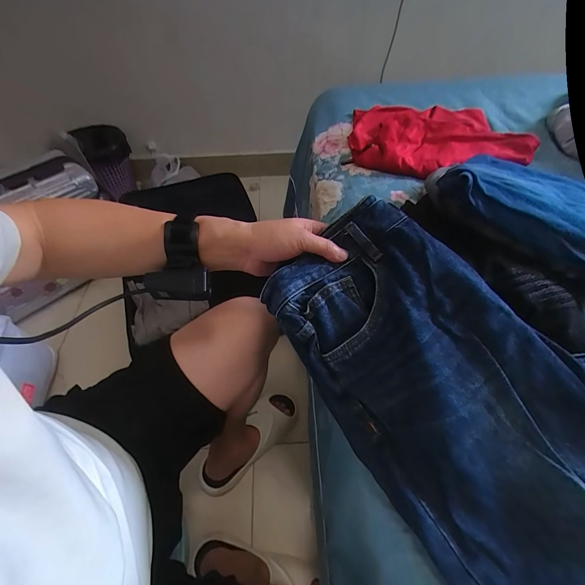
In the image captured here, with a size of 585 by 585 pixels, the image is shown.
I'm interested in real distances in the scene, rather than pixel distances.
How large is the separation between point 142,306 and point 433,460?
78.9 centimetres

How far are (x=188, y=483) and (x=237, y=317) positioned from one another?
0.522m

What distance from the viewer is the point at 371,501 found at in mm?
320

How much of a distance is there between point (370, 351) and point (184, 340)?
0.260 m

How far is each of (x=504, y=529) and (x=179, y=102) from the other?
2.716 ft

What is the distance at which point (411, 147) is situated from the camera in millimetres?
641

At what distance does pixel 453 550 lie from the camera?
261 millimetres

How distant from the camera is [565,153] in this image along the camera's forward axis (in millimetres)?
640

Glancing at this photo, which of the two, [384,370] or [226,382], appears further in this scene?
[226,382]

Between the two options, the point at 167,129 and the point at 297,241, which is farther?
the point at 167,129

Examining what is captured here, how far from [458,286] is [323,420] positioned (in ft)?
1.058

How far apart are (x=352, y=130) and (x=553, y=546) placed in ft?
2.339

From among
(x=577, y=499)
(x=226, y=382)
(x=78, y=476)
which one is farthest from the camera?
(x=226, y=382)

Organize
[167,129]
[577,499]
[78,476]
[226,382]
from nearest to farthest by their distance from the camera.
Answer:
[78,476] < [577,499] < [226,382] < [167,129]

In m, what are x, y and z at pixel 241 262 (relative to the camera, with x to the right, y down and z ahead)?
(-0.060, -0.035, 0.367)

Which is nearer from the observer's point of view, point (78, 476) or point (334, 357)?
point (78, 476)

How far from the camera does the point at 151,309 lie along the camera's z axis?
0.852 metres

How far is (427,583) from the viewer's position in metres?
0.267

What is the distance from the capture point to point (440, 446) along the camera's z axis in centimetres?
28.8

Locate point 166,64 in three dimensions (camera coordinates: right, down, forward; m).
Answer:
(-0.191, -0.346, 0.470)

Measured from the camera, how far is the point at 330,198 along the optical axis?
596 millimetres

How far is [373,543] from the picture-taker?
30.6 centimetres

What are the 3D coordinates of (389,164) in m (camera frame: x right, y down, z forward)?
(0.184, -0.243, 0.588)
